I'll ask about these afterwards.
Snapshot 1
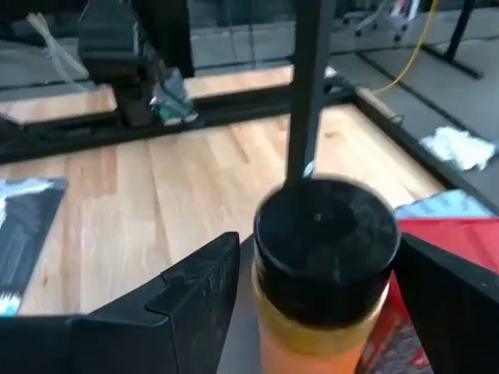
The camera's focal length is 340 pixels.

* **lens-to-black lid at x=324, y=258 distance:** 87mm.
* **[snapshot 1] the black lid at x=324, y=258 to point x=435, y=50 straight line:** 3496mm.
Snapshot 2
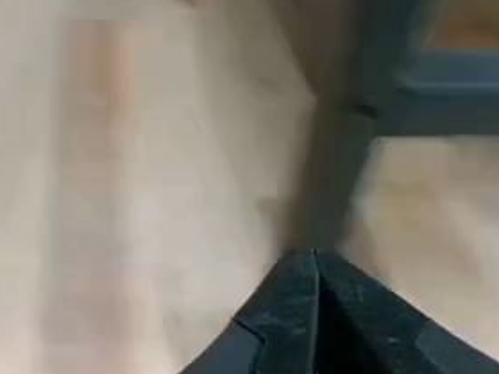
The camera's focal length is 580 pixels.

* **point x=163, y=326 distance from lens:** 209mm.
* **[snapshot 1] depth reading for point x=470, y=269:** 71mm.
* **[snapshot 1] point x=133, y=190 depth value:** 449mm.
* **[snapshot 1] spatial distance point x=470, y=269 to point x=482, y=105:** 2719mm.
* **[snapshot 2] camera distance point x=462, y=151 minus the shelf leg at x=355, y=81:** 179mm.
